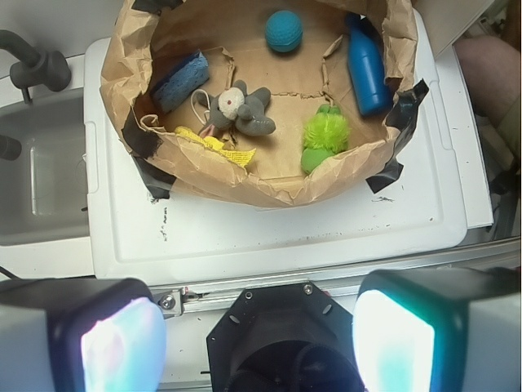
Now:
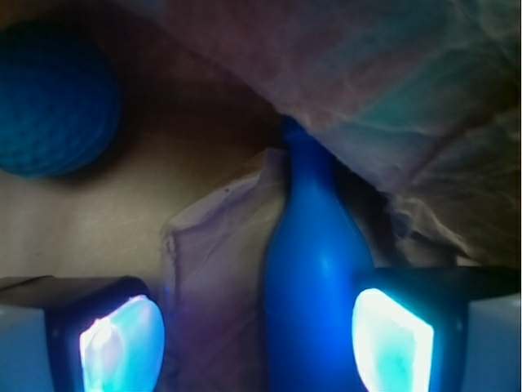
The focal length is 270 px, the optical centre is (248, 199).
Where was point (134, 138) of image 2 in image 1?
[303, 43]
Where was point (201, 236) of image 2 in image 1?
[329, 64]
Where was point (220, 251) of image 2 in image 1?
[336, 67]
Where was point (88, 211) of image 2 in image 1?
[296, 64]
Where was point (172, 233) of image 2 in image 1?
[321, 64]
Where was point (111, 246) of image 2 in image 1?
[305, 71]
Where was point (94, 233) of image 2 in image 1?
[299, 69]
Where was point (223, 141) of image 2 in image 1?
[329, 39]
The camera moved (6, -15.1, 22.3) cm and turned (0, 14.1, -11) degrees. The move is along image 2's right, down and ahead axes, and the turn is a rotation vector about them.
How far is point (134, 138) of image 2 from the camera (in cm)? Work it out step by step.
In image 1: (303, 43)
Lens distortion: small
With the camera's turn undone = (303, 43) rotated by (0, -14.1, 11) degrees = (264, 55)
Disparity in x = 264 - 134 = 130 px
Pixels from centre = 264 - 248 = 16 px
Depth = (focal length · move right - pixels from centre · move ahead) / disparity = (270 · 6 - 16 · 22.3) / 130 = (1620 - 356.8) / 130 = 1263.2 / 130 = 9.7 cm
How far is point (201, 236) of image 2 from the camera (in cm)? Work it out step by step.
In image 1: (329, 64)
Lens distortion: small
With the camera's turn undone = (329, 64) rotated by (0, -14.1, 11) degrees = (283, 82)
Disparity in y = 82 - 236 = -154 px
Pixels from centre = 82 - 199 = -117 px
Depth = (focal length · move down - pixels from centre · move ahead) / disparity = (270 · (-15.1) - (-117) · 22.3) / (-154) = (-4077 - (-2609.1)) / (-154) = -1467.9 / (-154) = 9.5 cm
